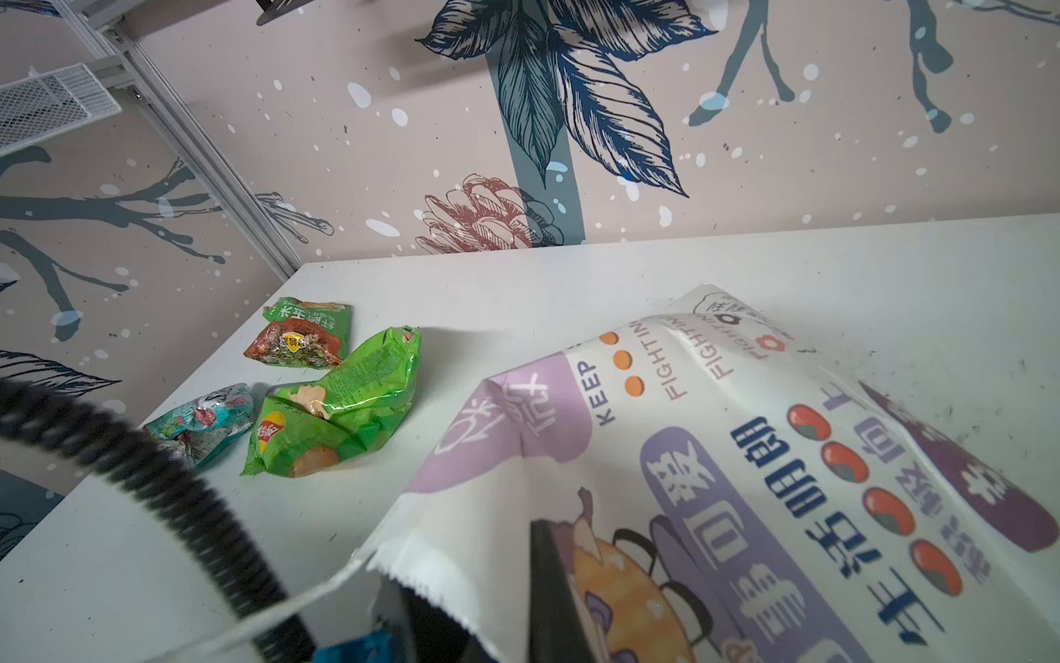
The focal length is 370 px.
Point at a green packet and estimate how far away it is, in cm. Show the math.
Position in the image: (333, 420)
Edge pixels: (318, 380), (360, 455)
Apparent size = sqrt((360 - 318)**2 + (455 - 380)**2) = 86 px
Physical size ~ 8.1 cm
Depth = focal length * physical size / apparent size = 370 * 8.1 / 86 = 34.8 cm
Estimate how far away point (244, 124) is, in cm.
60.5
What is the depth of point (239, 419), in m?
0.431
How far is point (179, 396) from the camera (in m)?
0.563
